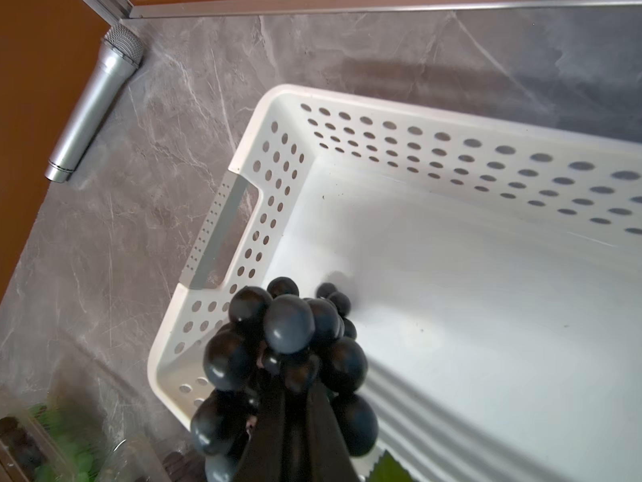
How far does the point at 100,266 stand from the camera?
1.070 ft

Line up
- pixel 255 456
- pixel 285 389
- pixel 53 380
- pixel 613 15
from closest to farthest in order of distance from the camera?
1. pixel 255 456
2. pixel 285 389
3. pixel 613 15
4. pixel 53 380

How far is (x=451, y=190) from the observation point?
21.0cm

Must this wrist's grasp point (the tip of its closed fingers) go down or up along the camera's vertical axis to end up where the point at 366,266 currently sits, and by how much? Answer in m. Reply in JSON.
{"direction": "up", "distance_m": 0.030}

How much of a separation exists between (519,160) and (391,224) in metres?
0.089

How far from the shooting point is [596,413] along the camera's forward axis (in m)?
0.174

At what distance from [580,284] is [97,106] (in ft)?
1.823

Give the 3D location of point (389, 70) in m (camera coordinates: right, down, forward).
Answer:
(0.061, -0.146, 0.252)

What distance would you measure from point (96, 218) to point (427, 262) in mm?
416

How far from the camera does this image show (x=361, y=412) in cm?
9.3

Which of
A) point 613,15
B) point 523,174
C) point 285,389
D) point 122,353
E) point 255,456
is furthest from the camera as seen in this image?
point 122,353

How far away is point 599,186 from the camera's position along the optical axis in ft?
0.492

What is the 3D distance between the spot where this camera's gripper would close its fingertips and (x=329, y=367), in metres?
0.014

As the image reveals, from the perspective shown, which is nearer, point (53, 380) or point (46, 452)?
point (46, 452)

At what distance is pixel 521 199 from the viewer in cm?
18.5

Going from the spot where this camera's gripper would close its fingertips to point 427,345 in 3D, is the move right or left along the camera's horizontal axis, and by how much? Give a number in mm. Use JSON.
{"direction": "right", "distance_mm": 83}

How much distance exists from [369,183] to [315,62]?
0.142 meters

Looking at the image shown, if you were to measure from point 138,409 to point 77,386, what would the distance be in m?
0.108

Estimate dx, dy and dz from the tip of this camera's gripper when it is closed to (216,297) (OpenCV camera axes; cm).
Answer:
(-7.3, -0.8, 10.6)

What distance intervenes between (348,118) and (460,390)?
185mm

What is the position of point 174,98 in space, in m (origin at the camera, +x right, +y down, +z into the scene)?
(-0.196, -0.176, 0.337)

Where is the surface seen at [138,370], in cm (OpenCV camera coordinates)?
(-20.0, 13.2, 27.9)

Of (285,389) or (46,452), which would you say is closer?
(285,389)

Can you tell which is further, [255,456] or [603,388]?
[603,388]

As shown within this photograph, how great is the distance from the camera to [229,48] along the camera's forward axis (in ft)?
1.057

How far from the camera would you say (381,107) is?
0.159 metres

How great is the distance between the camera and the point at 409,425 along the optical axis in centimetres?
19.8
